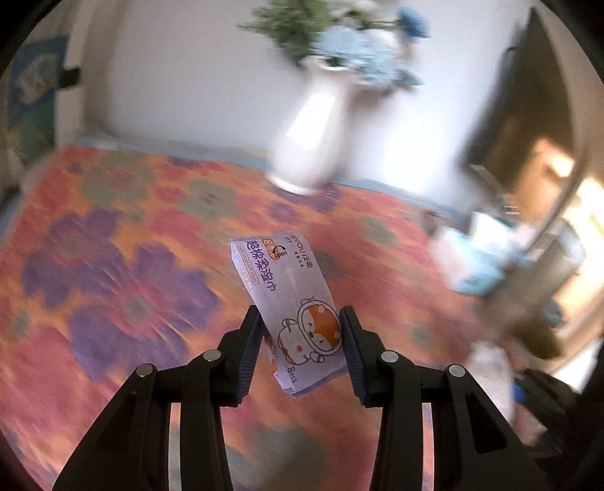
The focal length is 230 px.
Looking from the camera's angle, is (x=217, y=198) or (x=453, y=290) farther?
(x=453, y=290)

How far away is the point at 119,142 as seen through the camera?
20.9cm

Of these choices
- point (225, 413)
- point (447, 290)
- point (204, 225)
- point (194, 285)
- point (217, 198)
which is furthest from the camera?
point (447, 290)

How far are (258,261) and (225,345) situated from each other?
0.165 ft

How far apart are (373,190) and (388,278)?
195 millimetres

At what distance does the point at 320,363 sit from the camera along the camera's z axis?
0.104m

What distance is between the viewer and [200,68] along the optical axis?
8.70 inches

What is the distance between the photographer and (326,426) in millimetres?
110

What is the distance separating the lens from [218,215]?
20.4 centimetres

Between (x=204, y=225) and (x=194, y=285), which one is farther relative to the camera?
(x=204, y=225)

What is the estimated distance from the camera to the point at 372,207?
325 mm

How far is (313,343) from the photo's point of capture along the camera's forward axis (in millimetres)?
106

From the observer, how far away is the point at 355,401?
12.7 centimetres

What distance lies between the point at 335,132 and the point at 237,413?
0.887 ft

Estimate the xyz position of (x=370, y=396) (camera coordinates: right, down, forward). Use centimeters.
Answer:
(2.3, 4.7, 6.3)

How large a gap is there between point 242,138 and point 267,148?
44 millimetres

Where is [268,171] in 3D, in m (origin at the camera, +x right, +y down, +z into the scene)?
(-0.041, -0.105, 0.287)

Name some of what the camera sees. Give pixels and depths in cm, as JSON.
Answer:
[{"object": "floral cloth", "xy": [113, 234], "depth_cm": 14.4}]
